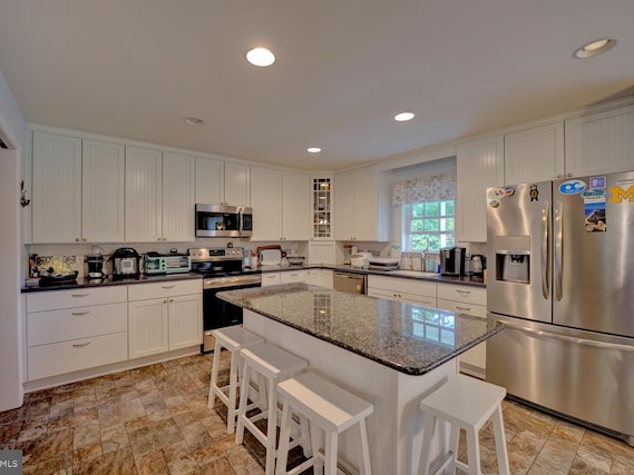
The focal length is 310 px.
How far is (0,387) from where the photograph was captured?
2264mm

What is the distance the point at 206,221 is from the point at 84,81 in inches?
78.2

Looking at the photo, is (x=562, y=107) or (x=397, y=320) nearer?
(x=397, y=320)

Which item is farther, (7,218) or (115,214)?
(115,214)

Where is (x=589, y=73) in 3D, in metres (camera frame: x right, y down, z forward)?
(1.75, -1.05, 2.09)

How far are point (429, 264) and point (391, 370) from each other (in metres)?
2.89

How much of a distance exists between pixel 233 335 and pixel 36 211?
230 centimetres

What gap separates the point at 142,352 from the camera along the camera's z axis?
3065mm

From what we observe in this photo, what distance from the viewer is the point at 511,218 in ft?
8.59

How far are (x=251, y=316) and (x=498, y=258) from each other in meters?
2.13

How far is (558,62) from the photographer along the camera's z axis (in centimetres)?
195

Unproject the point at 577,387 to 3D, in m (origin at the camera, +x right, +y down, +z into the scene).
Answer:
(1.84, 1.07, 2.30)

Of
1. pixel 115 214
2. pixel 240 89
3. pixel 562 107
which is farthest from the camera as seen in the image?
pixel 115 214

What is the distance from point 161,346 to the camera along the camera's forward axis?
319cm

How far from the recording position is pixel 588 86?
2263 mm

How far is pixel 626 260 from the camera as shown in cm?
213

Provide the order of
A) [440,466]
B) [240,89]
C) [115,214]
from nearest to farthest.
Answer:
[440,466]
[240,89]
[115,214]

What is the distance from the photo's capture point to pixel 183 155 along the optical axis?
3661mm

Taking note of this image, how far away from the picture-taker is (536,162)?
292 cm

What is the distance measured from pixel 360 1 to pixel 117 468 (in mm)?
2770

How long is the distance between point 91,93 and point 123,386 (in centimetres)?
244

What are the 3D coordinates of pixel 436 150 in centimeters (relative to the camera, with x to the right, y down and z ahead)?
(138, -102, 372)

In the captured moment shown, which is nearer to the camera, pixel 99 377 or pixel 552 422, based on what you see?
pixel 552 422
